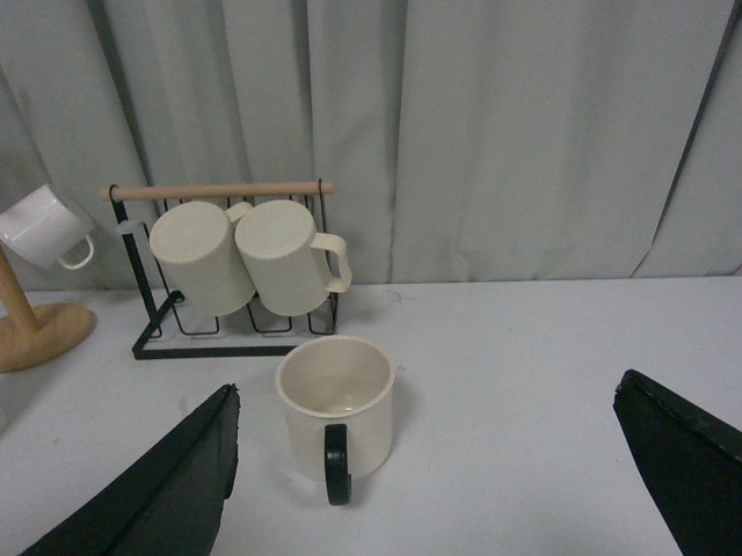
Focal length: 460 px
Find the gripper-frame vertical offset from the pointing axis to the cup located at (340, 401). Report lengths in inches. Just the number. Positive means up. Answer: -10
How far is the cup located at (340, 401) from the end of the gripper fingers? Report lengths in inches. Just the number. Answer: 14
